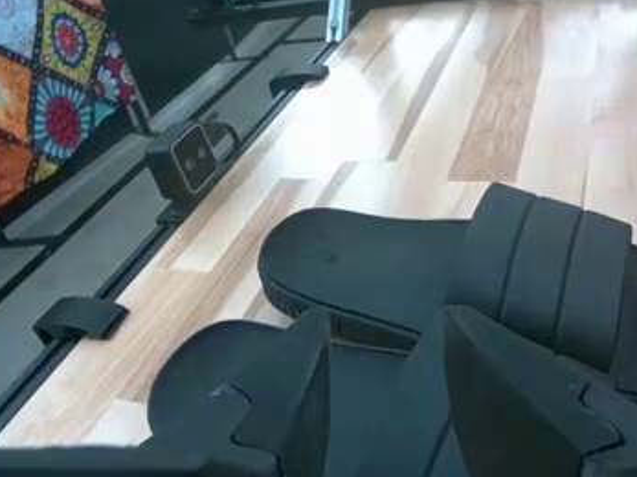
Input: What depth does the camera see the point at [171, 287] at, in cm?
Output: 39.0 centimetres
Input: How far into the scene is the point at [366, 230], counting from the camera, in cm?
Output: 34.3 centimetres
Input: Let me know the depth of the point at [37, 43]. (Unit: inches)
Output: 88.4 inches
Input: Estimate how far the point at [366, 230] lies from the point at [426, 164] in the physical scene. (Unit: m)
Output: 0.119 metres
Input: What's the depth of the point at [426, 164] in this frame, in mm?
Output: 437 millimetres
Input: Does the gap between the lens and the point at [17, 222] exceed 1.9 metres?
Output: yes
